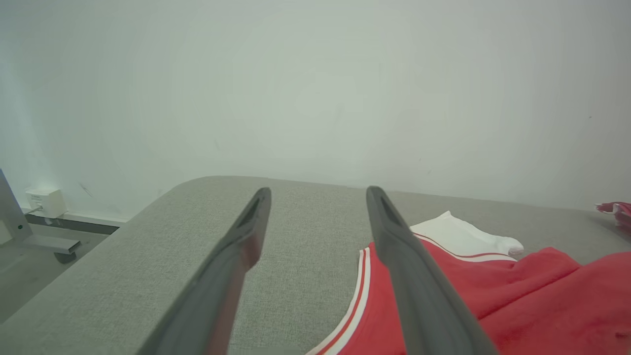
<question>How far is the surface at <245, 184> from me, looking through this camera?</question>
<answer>0.489 meters</answer>
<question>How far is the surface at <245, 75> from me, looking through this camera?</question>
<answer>0.585 meters</answer>
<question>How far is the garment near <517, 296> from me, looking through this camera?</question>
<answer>0.230 meters</answer>
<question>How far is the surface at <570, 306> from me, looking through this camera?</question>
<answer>0.224 meters</answer>
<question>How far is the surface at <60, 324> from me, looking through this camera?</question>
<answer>0.210 meters</answer>
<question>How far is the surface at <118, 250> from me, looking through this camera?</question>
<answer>0.307 meters</answer>
